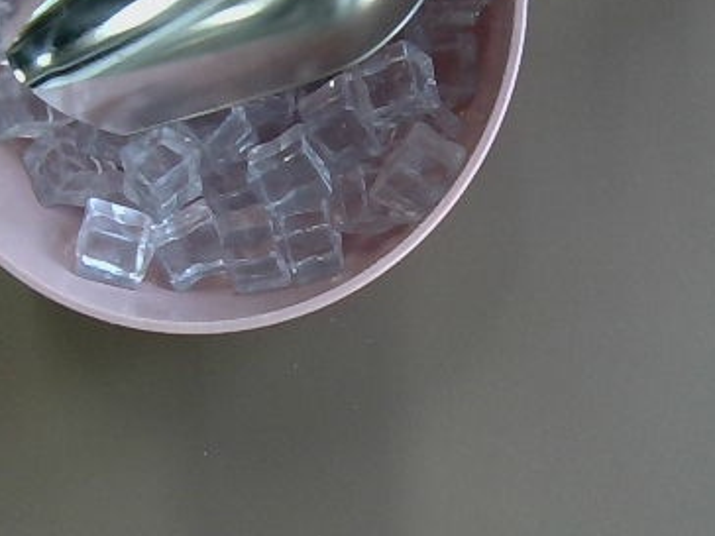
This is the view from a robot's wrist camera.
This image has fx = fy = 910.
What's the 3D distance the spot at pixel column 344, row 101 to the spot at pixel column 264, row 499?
~16.1 centimeters
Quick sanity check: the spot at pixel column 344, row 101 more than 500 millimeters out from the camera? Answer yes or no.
no
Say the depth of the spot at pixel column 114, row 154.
~32.8 centimeters
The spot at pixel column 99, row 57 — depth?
~29.4 centimeters
